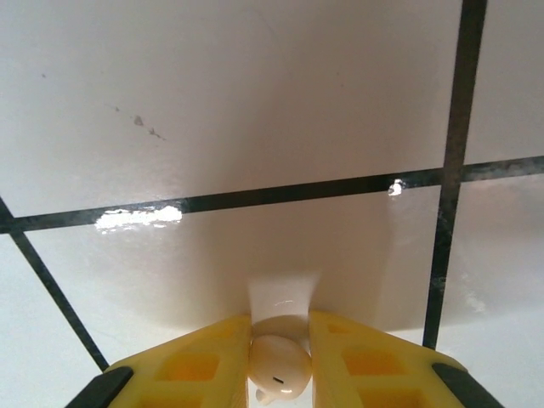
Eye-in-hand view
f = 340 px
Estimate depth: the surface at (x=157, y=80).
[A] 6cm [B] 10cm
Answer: A
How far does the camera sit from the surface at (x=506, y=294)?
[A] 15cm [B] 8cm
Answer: B
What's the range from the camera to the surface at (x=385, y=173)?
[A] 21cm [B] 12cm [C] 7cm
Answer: C
